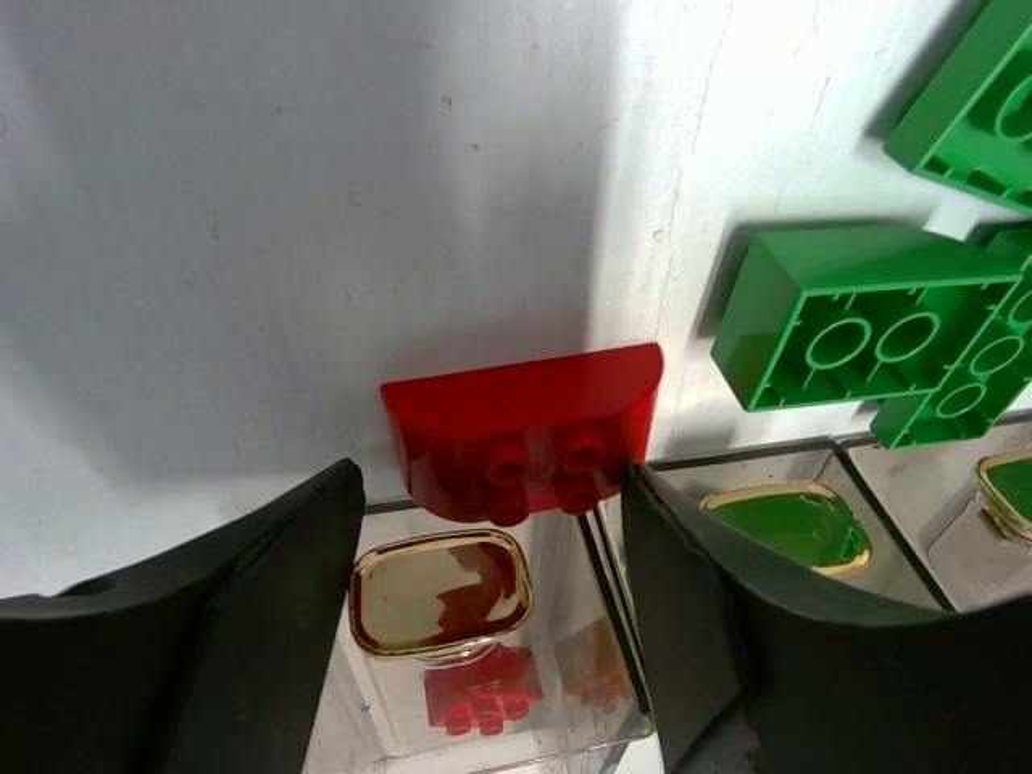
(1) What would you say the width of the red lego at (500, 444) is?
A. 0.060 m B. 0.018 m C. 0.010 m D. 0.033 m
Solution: D
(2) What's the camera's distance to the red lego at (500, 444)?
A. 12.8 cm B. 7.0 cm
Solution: A
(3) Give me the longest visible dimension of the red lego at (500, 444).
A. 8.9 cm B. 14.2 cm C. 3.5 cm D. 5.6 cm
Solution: D
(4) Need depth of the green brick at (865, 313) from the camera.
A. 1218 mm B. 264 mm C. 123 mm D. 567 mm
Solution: C
